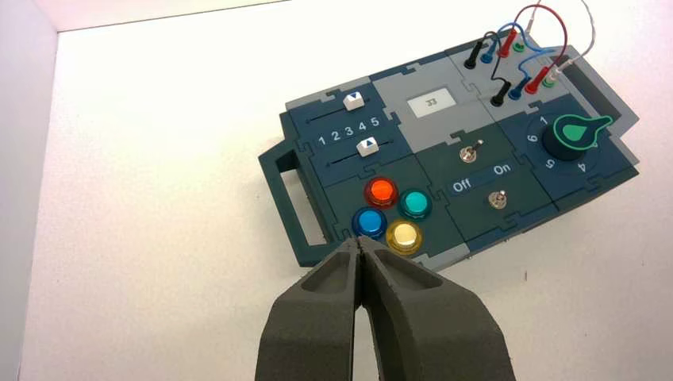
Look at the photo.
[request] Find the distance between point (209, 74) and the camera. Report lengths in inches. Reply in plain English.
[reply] The estimated depth of point (209, 74) from the camera is 19.4 in.
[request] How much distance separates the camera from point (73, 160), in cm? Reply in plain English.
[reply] Measured from the camera, point (73, 160) is 43.9 cm away.
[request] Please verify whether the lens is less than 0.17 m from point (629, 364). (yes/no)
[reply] no
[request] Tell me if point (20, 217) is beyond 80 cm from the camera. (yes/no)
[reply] no
